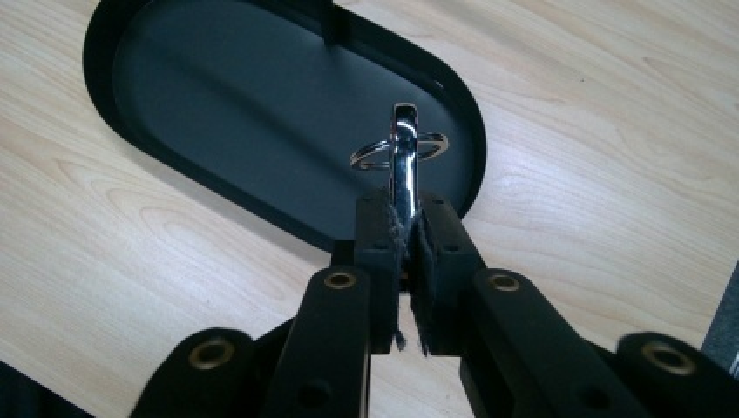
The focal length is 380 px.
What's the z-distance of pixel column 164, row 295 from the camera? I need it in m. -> About 0.27 m.
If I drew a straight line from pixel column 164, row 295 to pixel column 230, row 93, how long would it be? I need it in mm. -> About 157 mm.
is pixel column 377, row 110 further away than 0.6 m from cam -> No.
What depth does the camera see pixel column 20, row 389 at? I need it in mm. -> About 268 mm.
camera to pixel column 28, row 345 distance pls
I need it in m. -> About 0.27 m.
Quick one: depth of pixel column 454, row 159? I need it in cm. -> About 28 cm.
